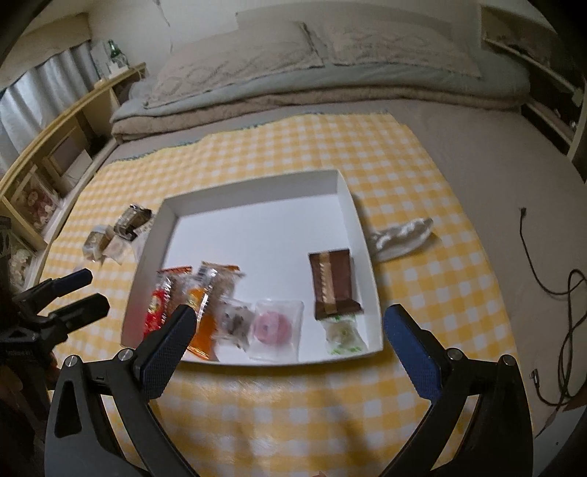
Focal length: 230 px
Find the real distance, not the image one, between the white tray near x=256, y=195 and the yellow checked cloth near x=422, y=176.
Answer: 31.5 centimetres
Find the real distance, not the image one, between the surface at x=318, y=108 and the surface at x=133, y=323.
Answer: 73.8 centimetres
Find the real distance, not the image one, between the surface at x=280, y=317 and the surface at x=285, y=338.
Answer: 2.7 centimetres
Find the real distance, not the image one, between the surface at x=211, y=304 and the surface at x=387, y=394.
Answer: 23.6 centimetres
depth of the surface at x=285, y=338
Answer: 24.8 centimetres
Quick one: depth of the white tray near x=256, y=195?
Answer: 37.3 centimetres
